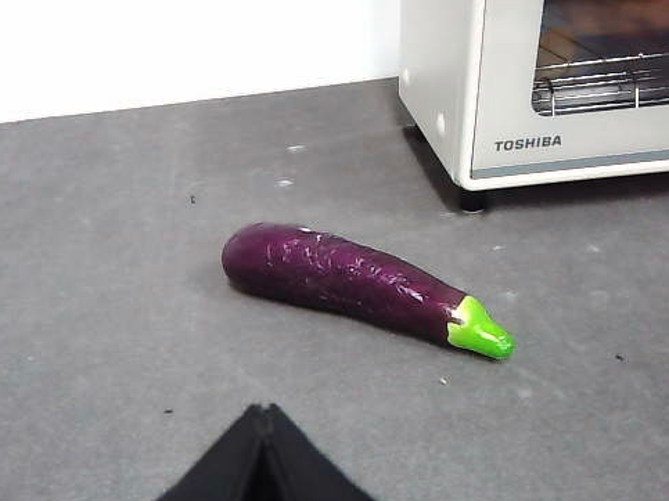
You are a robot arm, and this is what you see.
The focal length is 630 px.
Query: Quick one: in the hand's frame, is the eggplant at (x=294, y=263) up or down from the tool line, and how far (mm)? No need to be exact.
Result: down: 33
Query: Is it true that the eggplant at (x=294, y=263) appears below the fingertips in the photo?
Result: no
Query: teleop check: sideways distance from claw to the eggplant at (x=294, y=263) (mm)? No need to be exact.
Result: right: 17
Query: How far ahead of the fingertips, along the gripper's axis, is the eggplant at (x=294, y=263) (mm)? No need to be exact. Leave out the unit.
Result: 228
